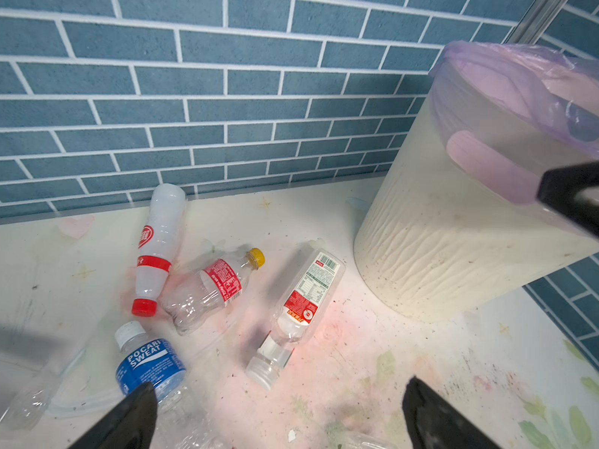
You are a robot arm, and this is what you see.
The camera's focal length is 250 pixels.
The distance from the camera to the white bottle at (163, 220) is 0.377 m.
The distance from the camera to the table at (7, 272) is 0.323 m.
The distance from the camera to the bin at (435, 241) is 0.320 m.
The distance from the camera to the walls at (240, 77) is 0.394 m.
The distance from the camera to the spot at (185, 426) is 0.277 m.
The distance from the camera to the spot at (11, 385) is 0.255 m.
